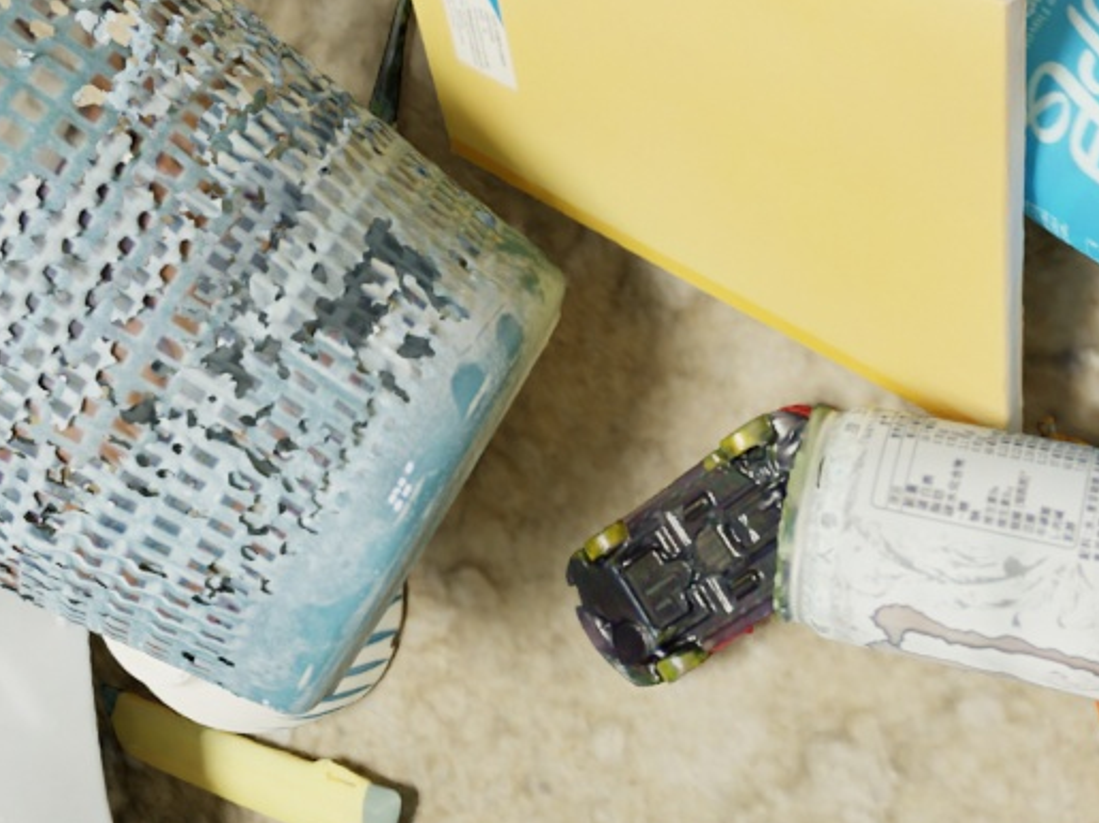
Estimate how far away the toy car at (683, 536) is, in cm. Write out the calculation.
Opposite edges: (574, 590), (813, 411)
Physical size ≈ 8.5 cm
Apparent size = √((813 − 574)² + (590 − 411)²) = 299 px
Focal length ≈ 1960 px
Depth = focal length × physical size / apparent size = 1960 × 8.5 / 299 = 55.7 cm
